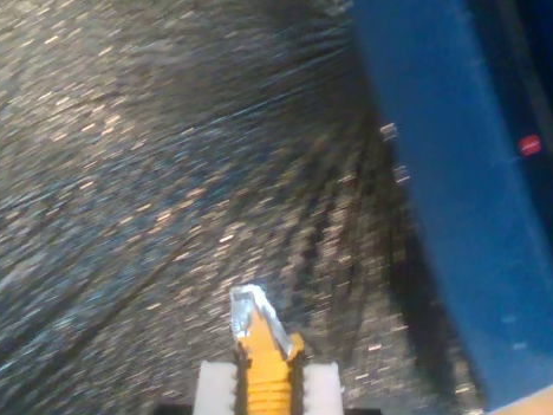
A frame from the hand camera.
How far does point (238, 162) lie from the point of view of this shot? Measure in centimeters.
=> 38.4 cm
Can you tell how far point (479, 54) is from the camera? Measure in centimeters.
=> 43.5 cm
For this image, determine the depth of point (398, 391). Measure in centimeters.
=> 38.2 cm
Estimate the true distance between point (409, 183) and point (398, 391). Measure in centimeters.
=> 11.7 cm
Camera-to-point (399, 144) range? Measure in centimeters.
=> 41.9 cm
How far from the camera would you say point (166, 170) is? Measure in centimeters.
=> 37.6 cm
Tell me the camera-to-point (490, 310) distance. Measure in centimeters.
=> 42.9 cm
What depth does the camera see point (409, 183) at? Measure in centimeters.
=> 41.4 cm
